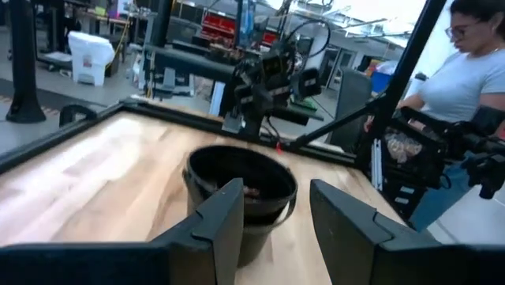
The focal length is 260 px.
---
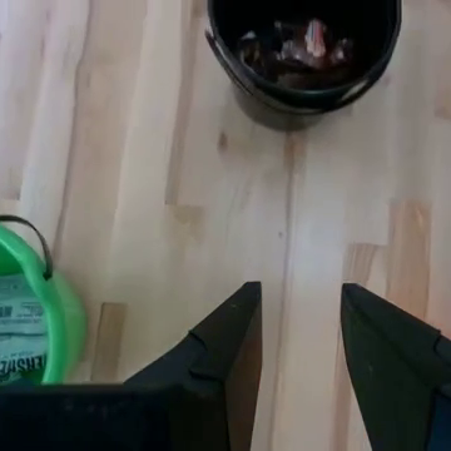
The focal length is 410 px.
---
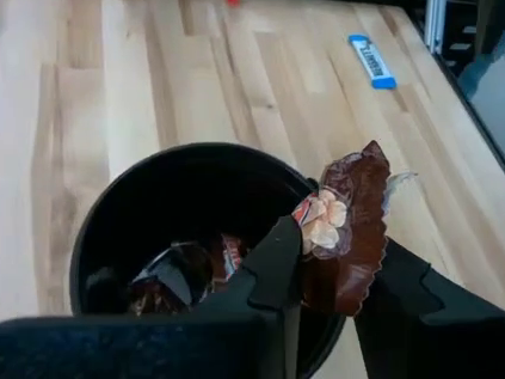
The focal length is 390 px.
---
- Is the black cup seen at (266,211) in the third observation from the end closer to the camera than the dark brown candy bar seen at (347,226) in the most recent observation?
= No.
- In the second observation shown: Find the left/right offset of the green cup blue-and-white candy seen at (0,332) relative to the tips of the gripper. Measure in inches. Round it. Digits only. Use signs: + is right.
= -9
